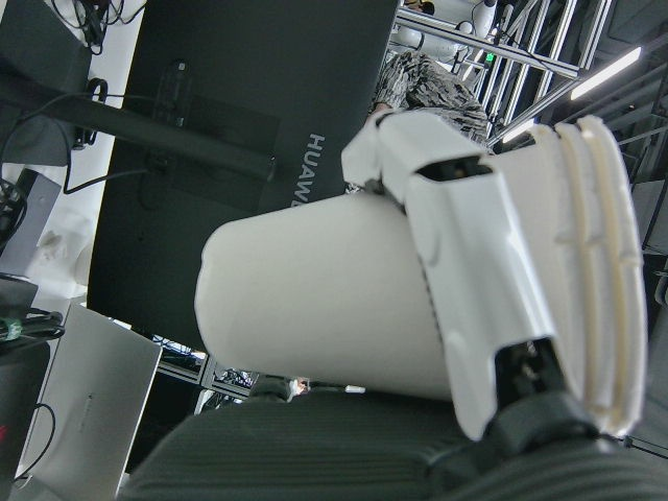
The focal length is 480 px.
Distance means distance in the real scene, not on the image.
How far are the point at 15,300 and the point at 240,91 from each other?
1.367 ft

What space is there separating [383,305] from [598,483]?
0.054m

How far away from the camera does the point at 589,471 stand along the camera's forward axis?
0.210ft

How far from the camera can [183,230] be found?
633 millimetres

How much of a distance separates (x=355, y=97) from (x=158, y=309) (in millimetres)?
380

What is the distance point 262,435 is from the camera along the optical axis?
90 mm

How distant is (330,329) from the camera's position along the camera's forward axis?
11.3 cm

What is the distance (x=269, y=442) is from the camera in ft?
0.287

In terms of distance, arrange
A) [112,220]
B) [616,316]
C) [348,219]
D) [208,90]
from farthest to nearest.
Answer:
[112,220] → [208,90] → [348,219] → [616,316]

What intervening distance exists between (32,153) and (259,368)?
2.122 feet

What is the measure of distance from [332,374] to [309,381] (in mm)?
13

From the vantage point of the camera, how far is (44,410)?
812 mm

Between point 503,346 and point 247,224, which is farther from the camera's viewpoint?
point 247,224

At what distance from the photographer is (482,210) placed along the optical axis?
8.1cm

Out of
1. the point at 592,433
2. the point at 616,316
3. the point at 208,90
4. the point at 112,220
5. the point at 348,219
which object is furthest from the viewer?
the point at 112,220

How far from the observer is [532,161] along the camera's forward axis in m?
0.101

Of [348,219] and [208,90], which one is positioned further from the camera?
[208,90]

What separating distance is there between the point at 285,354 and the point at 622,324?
0.243 feet

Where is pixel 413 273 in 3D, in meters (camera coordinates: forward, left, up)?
(0.107, -0.017, -0.004)

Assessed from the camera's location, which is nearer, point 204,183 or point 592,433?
point 592,433

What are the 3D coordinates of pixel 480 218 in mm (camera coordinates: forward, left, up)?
(81, -24, 6)

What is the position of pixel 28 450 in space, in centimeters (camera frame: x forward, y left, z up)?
(82.4, 52.4, -33.6)

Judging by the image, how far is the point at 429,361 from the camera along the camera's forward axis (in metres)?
0.107
